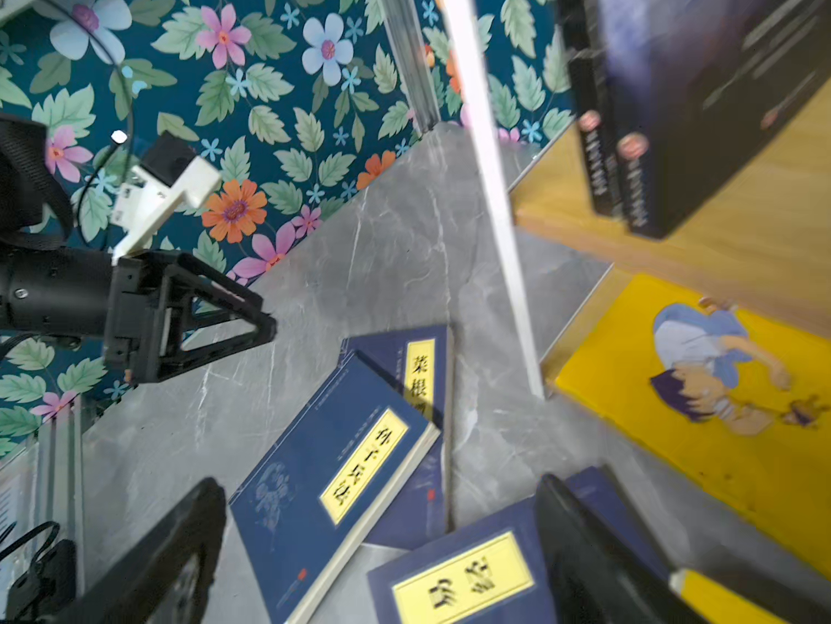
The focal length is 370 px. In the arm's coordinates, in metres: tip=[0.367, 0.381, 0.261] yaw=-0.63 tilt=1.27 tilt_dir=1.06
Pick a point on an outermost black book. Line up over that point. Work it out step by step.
Outermost black book: at (723, 41)
Spot straight below the gripper: (492, 604)
Offset right in the picture ≈ 0.130 m
Offset up in the picture ≈ 0.106 m
Picture right, in the arm's axes = (cos(yaw), sin(yaw)) = (cos(-0.63), sin(-0.63)) = (0.808, -0.589)
Picture up, in the arm's axes = (-sin(yaw), cos(yaw)) = (0.589, 0.808)
Move = offset right × picture right + offset up × picture up = 0.130 × (0.808, -0.589) + 0.106 × (0.589, 0.808) = (0.167, 0.009) m
New position = tip + move = (0.367, 0.381) + (0.167, 0.009) = (0.534, 0.390) m
Length of the move = √(0.167² + 0.009²) = 0.167 m
Lined up to begin with (within 0.02 m)? 0.167 ≥ 0.02, so no
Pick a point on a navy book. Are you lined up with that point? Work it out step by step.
Navy book: at (477, 574)
Spot straight below the gripper: (492, 604)
Offset right in the picture ≈ -0.007 m
Offset up in the picture ≈ 0.016 m
Picture right, in the arm's axes = (cos(yaw), sin(yaw)) = (cos(-0.63), sin(-0.63)) = (0.808, -0.589)
Picture up, in the arm's axes = (-sin(yaw), cos(yaw)) = (0.589, 0.808)
Move = offset right × picture right + offset up × picture up = -0.007 × (0.808, -0.589) + 0.016 × (0.589, 0.808) = (0.004, 0.017) m
New position = tip + move = (0.367, 0.381) + (0.004, 0.017) = (0.371, 0.398) m
Length of the move = √(0.004² + 0.017²) = 0.017 m
Lined up (within 0.02 m)? 0.017 < 0.02, so yes
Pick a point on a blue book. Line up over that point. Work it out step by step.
Blue book: at (326, 480)
Spot straight below the gripper: (492, 604)
Offset right in the picture ≈ -0.125 m
Offset up in the picture ≈ 0.085 m
Picture right, in the arm's axes = (cos(yaw), sin(yaw)) = (cos(-0.63), sin(-0.63)) = (0.808, -0.589)
Picture up, in the arm's axes = (-sin(yaw), cos(yaw)) = (0.589, 0.808)
Move = offset right × picture right + offset up × picture up = -0.125 × (0.808, -0.589) + 0.085 × (0.589, 0.808) = (-0.051, 0.142) m
New position = tip + move = (0.367, 0.381) + (-0.051, 0.142) = (0.316, 0.523) m
Length of the move = √((-0.051)² + 0.142²) = 0.151 m
Lined up to begin with (within 0.02 m)? 0.151 ≥ 0.02, so no
